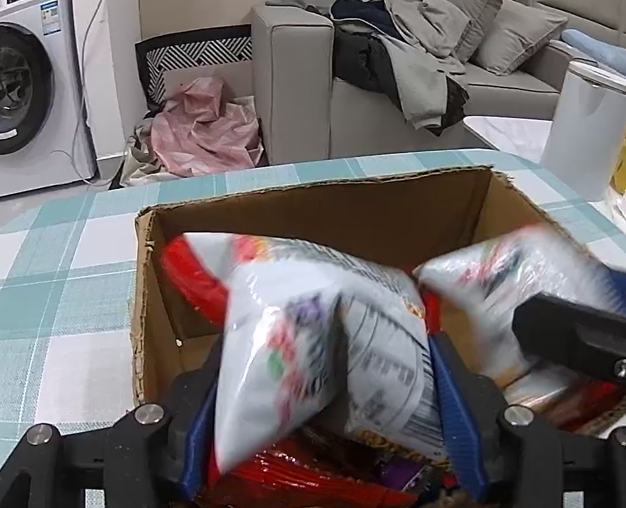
**Question:** Would you say point <259, 407> sits under 3 centimetres away from the camera? Yes or no?
**Answer:** no

**Question:** Range to point <530, 133>? Don't use digits.
**Answer:** one hundred twenty-four centimetres

**Question:** What's the camera's distance to point <6, 264>? Don't use digits.
**Answer:** forty centimetres

**Question:** how far point <602, 39> from point <259, 407>
Don't use digits.
**Answer:** four hundred one centimetres

**Question:** Checking: how far is point <251, 230> from my camera right now? Don't use digits.
**Answer:** twenty-seven centimetres

